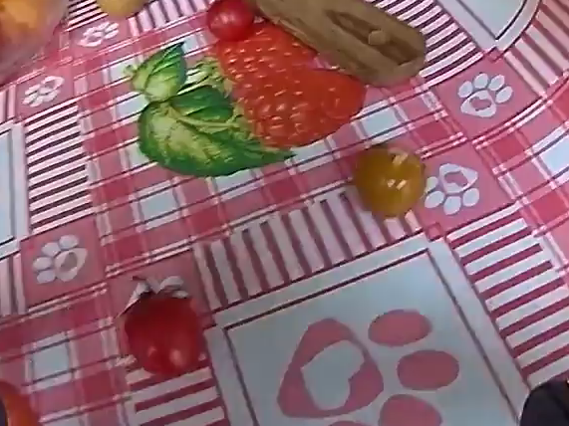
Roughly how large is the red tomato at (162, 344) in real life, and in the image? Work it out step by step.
True size ~ 2.6 cm
Edge pixels: (162, 287), (162, 379)
Size in pixels = 379 - 287 = 92 px
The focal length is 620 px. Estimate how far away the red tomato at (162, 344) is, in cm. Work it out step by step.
Distance from the camera = focal length * true size / size in pixels = 620 * 2.6 / 92 = 17.5 cm
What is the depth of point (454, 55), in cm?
21.4
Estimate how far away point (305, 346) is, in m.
0.17
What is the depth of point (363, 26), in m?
0.23
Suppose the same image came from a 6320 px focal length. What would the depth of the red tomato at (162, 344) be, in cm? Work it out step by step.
Distance from the camera = focal length * true size / size in pixels = 6320 * 2.6 / 92 = 178.6 cm
